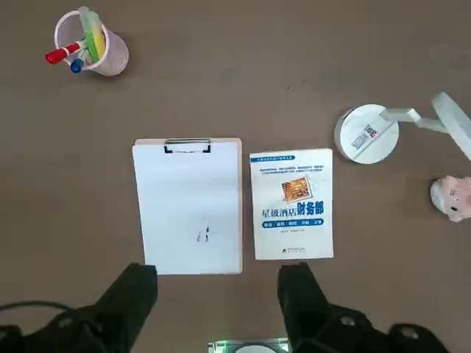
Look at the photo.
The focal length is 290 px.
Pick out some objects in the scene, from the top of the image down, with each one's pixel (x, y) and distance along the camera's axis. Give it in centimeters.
red marker: [54, 56]; 44.1 cm
blue marker: [76, 65]; 44.0 cm
white desk lamp: [367, 134]; 55.8 cm
white book: [292, 190]; 60.1 cm
clipboard with white paper: [190, 192]; 61.0 cm
pink pig figurine: [451, 195]; 55.4 cm

